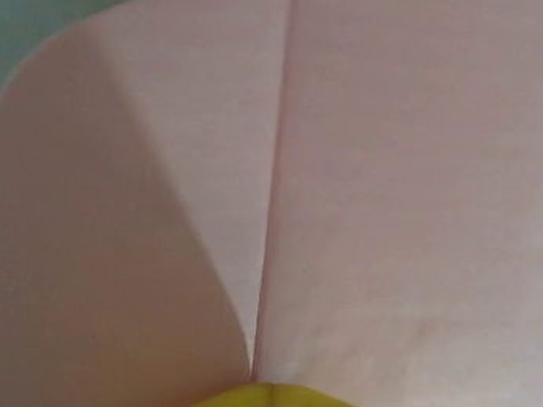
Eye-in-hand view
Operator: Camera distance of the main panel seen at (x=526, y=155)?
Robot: I'd estimate 9.7 centimetres.
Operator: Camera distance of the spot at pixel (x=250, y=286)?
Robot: I'd estimate 9.0 centimetres.
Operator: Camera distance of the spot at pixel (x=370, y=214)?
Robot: I'd estimate 9.2 centimetres.
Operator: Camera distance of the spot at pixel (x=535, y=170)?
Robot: I'd estimate 9.8 centimetres.
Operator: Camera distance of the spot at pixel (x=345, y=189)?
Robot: I'd estimate 9.0 centimetres.
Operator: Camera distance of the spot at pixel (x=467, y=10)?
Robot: I'd estimate 8.8 centimetres.
